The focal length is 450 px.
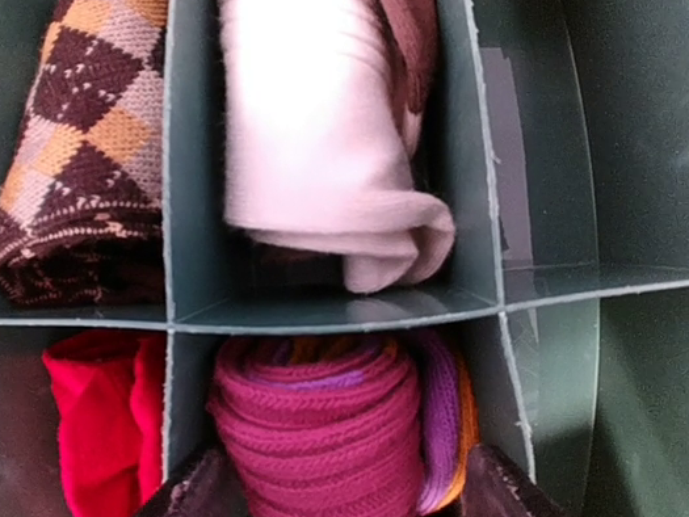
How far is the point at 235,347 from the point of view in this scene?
9.1 cm

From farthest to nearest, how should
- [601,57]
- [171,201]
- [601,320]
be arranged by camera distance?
[601,320]
[601,57]
[171,201]

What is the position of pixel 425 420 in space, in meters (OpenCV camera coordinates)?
(0.018, 0.036, 0.095)

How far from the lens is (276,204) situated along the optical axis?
91mm

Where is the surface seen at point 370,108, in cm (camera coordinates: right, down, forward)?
(0.6, -3.3, 9.4)

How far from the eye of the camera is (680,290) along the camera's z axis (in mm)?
102

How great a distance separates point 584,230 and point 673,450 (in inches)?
3.20

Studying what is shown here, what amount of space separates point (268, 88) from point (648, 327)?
5.14 inches

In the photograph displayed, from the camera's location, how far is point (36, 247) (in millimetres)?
88

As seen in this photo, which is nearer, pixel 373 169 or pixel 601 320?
pixel 373 169

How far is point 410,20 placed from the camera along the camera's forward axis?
0.095m

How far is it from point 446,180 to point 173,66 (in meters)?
0.070

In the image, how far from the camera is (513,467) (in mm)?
80

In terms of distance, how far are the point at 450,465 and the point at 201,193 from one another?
8.3cm

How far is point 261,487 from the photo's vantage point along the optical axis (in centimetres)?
8.3

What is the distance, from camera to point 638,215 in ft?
0.385

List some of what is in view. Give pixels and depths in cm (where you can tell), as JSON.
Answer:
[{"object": "red roll", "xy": [104, 448]}, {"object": "cream roll", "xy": [319, 120], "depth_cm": 9.0}, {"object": "ribbed magenta roll", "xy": [332, 448], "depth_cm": 8.0}, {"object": "argyle knit roll", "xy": [75, 146], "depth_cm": 9.1}]

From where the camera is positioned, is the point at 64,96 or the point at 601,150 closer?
the point at 64,96
